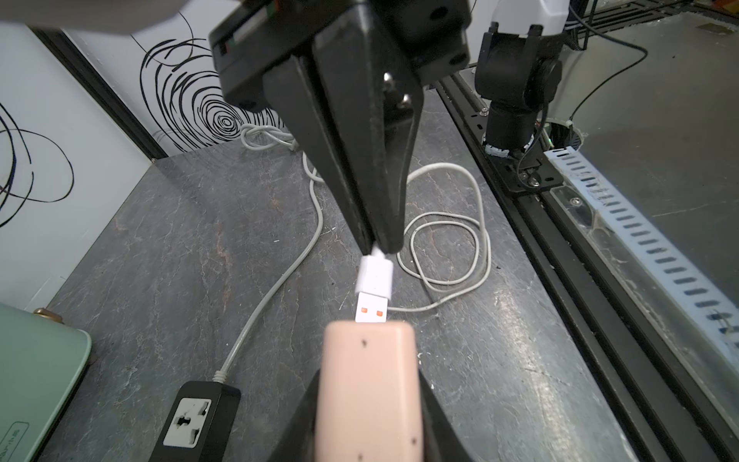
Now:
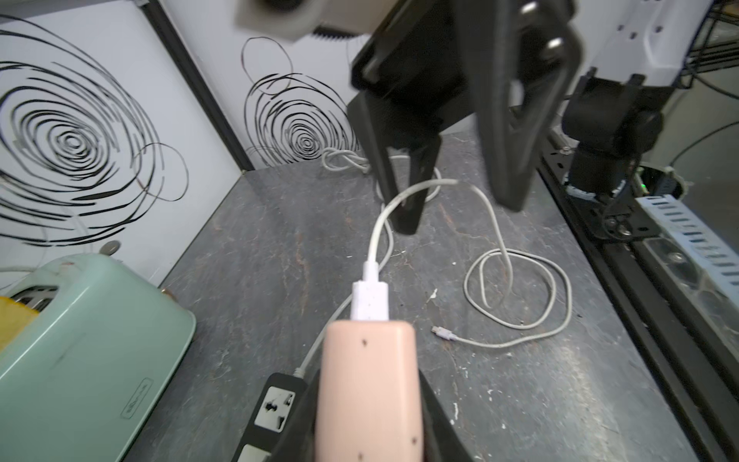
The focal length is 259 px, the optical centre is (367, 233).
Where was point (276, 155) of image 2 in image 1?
[191, 138]
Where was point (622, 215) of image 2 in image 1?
[532, 167]
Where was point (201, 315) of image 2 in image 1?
[101, 331]
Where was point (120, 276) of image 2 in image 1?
out of view
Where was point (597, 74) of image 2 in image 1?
[499, 29]
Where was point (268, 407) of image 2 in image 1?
[180, 421]
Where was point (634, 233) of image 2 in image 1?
[542, 183]
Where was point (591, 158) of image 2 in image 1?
[504, 115]
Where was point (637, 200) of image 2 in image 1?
[545, 153]
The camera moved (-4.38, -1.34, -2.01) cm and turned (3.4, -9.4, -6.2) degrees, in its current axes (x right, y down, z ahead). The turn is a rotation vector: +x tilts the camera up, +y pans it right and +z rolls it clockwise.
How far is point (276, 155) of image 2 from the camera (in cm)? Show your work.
Same point in image 1: (191, 138)
Lens distortion: small
Corrected for the turn = (191, 138) rotated by (-3.4, 9.4, 6.2) degrees = (259, 148)
Shift in x = 259 - 276 = -17 px
Pixels from centre = 259 - 367 = -108 px
Depth = (focal length * move right - pixels from centre * move ahead) / shift = (259 * (-4.38) - (-108) * (-2.01)) / (-17) = (-1134.42 - 217.08) / (-17) = -1351.5 / (-17) = 79.5 cm
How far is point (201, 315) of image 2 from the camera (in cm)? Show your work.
Same point in image 1: (101, 331)
Lens distortion: small
Corrected for the turn = (101, 331) rotated by (-3.4, 9.4, 6.2) degrees = (164, 310)
Shift in x = 164 - 201 = -37 px
Pixels from centre = 164 - 367 = -203 px
Depth = (focal length * move right - pixels from centre * move ahead) / shift = (259 * (-4.38) - (-203) * (-2.01)) / (-37) = (-1134.42 - 408.03) / (-37) = -1542.45 / (-37) = 41.7 cm
